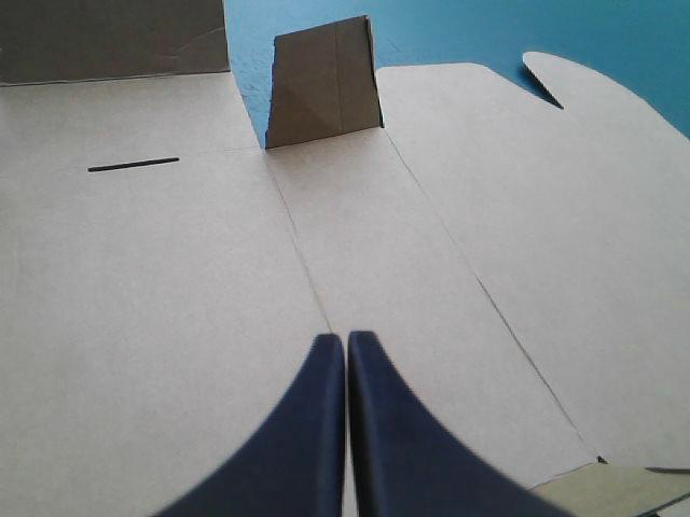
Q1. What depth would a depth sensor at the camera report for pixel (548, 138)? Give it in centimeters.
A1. About 47.1 centimetres

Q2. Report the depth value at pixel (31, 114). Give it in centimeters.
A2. About 41.2 centimetres

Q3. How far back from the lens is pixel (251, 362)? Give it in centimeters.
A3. About 28.9 centimetres

